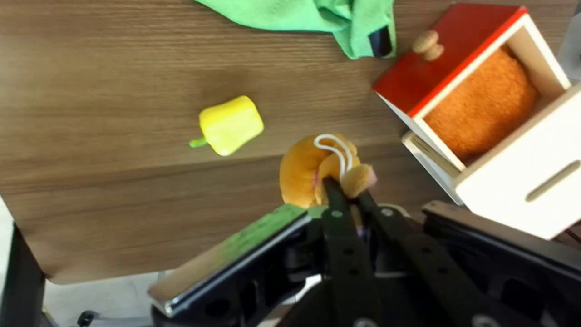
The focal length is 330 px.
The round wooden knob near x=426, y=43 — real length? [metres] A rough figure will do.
0.03 m
